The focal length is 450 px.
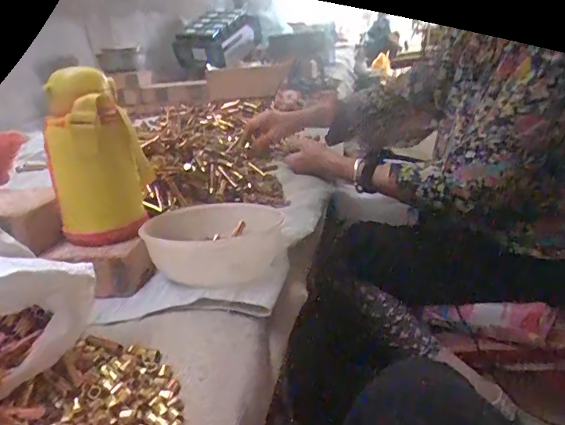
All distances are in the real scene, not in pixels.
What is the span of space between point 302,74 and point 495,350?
2.498 feet

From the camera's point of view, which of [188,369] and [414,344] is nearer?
[188,369]

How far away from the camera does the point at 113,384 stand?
1.159 feet

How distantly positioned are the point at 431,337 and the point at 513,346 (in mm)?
138

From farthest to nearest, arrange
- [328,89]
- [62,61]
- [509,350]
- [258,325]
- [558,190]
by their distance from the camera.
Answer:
[62,61] → [328,89] → [509,350] → [558,190] → [258,325]

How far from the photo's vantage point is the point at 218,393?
357 mm

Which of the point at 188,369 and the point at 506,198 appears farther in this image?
the point at 506,198

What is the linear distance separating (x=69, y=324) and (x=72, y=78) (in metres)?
0.244

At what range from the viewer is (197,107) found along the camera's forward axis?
1.220m

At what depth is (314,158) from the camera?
2.657ft

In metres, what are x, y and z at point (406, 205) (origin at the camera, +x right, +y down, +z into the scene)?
(0.223, -0.012, 0.802)

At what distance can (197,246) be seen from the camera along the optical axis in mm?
434

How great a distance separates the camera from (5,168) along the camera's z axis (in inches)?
22.35

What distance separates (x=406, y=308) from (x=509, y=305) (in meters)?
0.171

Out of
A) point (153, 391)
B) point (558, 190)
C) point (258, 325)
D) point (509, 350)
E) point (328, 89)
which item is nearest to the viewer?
point (153, 391)

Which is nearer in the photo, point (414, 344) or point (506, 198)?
point (506, 198)

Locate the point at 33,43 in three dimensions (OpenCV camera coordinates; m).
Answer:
(-0.676, -0.460, 1.212)

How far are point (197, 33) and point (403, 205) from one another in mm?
1233

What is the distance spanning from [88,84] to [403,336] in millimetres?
660

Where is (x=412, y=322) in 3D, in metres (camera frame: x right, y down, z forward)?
(0.239, 0.202, 0.819)

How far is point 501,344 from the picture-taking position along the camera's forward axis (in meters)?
0.797

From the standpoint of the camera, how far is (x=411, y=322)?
819mm

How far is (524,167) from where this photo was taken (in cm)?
61.2
